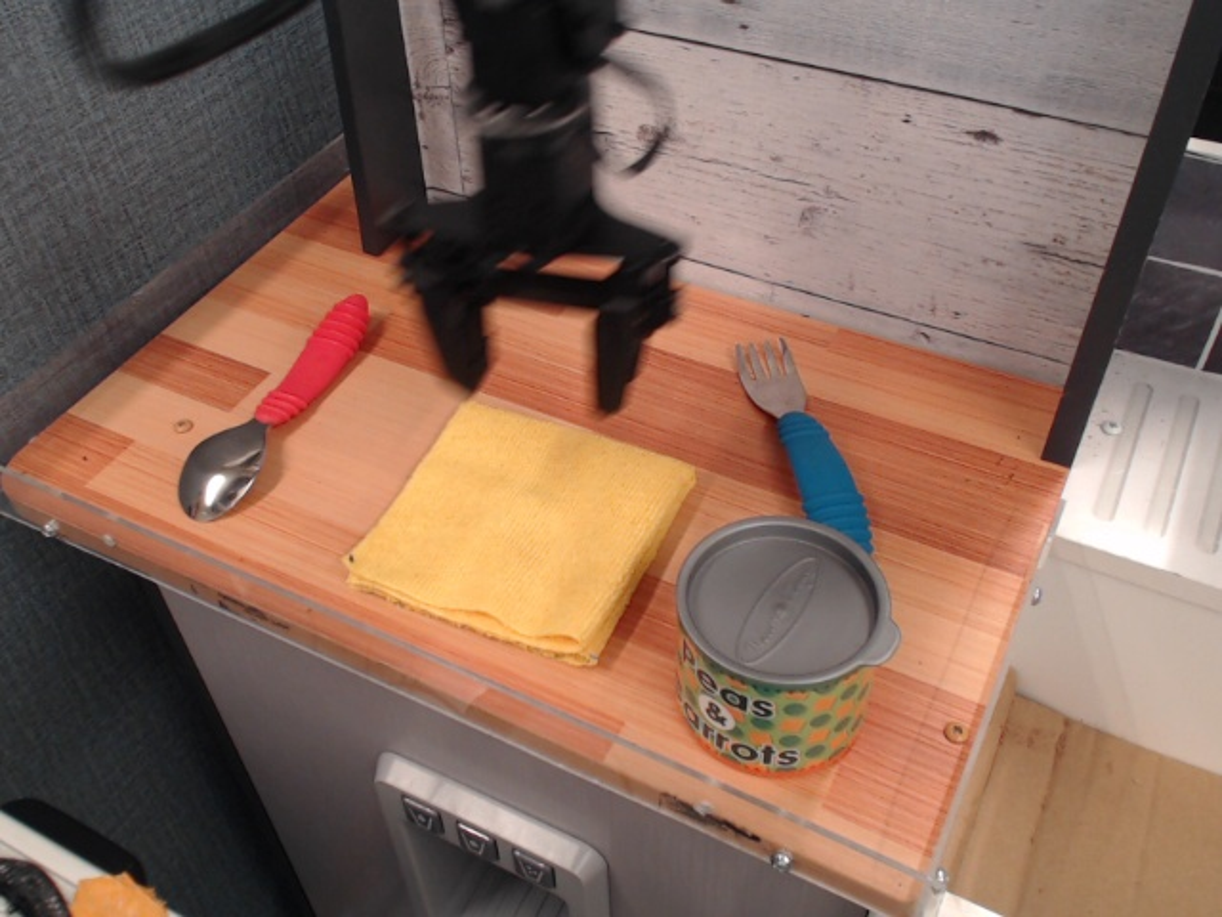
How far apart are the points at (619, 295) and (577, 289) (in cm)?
2.0
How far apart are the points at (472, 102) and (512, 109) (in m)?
0.014
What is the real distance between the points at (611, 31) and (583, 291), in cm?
8.5
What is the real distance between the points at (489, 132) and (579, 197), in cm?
4.7
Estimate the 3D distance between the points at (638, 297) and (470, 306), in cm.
7.2
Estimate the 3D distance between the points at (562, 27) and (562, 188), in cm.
4.9
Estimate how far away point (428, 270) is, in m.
0.399
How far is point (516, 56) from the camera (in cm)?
34.2
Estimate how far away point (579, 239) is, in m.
0.383
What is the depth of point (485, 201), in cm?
37.8
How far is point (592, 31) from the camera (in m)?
0.342
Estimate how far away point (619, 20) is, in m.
0.360
